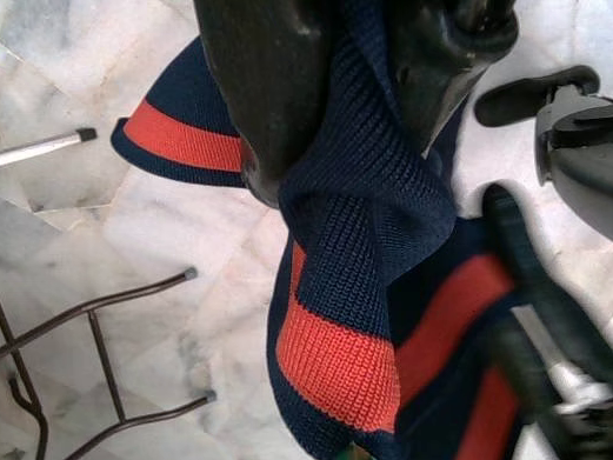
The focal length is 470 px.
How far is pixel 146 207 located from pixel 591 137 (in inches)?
32.63

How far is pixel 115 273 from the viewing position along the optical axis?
1.08 meters

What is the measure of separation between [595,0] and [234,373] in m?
1.06

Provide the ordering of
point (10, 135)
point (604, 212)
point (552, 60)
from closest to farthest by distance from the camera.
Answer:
point (604, 212)
point (552, 60)
point (10, 135)

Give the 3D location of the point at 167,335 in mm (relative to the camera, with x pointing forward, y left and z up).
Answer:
(1154, 345, -263)

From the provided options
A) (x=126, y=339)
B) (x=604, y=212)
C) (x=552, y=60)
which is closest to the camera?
(x=604, y=212)

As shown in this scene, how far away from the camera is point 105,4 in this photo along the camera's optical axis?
0.82m

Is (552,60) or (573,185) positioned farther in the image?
(552,60)

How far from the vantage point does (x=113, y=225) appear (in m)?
1.02

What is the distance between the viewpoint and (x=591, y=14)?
27.74 inches

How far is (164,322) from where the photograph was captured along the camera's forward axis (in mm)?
1134

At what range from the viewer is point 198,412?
4.180 feet

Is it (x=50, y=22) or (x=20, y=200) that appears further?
(x=20, y=200)

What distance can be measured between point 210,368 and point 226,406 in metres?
0.14

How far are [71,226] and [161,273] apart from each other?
226 millimetres

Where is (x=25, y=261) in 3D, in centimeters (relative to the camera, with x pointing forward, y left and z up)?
(110.6, 67.2, -7.6)

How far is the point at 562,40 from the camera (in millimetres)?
726

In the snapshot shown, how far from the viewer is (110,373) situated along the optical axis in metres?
1.05

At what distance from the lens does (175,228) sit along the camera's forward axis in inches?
39.51

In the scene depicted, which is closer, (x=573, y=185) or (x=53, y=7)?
(x=573, y=185)

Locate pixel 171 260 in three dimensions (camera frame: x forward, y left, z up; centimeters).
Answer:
(104.3, 30.4, -6.9)

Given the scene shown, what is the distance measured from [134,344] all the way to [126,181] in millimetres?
450

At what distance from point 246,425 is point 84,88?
93.2 cm
